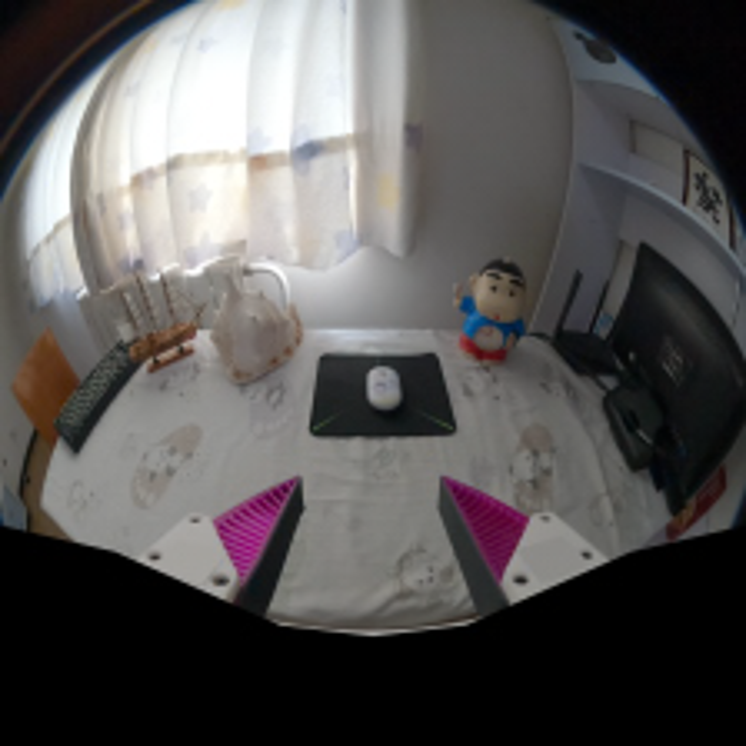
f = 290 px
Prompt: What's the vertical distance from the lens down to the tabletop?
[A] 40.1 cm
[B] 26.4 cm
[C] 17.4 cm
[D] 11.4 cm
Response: A

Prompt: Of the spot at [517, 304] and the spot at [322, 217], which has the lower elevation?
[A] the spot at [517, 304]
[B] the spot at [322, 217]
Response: A

